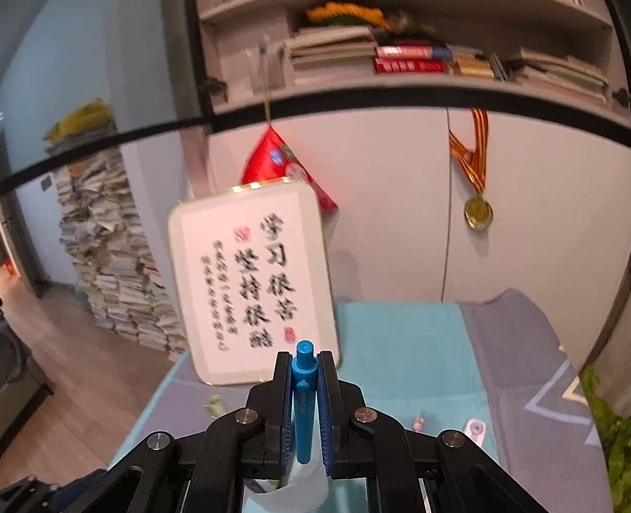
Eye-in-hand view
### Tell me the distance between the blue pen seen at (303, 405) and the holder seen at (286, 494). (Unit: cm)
About 10.1 cm.

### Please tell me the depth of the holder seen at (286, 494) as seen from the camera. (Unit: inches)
About 5.6 in.

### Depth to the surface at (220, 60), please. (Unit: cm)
About 58.1 cm.

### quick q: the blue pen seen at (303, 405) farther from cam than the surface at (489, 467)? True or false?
True.

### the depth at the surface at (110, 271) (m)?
About 1.053 m.

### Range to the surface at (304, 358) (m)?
About 0.109 m.

